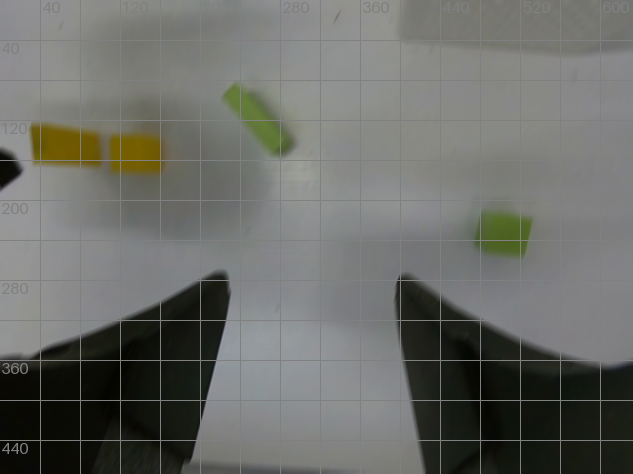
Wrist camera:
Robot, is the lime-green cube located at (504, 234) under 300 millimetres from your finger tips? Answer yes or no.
yes
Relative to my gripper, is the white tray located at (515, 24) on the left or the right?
Right.
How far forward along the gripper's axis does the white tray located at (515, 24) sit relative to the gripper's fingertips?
Looks like 147 millimetres.
